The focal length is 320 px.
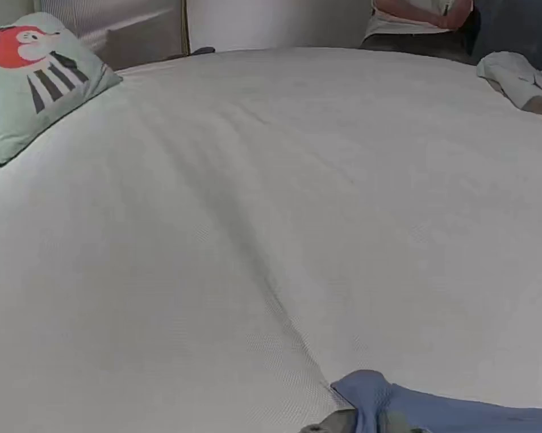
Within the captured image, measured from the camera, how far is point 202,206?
26.5cm

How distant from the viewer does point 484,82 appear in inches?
23.04

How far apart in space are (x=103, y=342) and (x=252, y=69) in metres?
0.622

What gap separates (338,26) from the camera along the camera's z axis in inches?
81.63

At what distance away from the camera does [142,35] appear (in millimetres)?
1740

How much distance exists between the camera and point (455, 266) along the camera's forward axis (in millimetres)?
180

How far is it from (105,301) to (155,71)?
31.52 inches

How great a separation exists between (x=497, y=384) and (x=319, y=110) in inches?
14.89

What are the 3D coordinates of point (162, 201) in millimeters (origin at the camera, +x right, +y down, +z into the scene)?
(-96, -15, 281)

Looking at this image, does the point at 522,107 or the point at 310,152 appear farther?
the point at 522,107

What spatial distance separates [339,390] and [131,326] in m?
0.128

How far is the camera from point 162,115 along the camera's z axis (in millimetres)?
484

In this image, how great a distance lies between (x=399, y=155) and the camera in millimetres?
302

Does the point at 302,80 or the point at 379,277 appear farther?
the point at 302,80

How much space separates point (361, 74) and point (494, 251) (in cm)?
49.2

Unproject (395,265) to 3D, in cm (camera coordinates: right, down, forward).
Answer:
(7.7, 3.0, 18.8)

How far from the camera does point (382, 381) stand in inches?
5.03

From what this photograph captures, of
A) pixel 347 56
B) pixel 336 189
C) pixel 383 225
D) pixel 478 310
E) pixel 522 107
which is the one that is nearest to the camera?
pixel 478 310

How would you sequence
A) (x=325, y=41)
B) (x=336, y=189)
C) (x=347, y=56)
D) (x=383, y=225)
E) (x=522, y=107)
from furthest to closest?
(x=325, y=41) > (x=347, y=56) > (x=522, y=107) > (x=336, y=189) > (x=383, y=225)

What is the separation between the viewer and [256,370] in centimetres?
14.7

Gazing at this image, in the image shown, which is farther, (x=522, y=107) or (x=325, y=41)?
(x=325, y=41)

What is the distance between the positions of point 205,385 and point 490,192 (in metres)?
0.269

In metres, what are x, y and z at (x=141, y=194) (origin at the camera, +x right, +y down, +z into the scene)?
(-0.123, -0.024, 0.298)
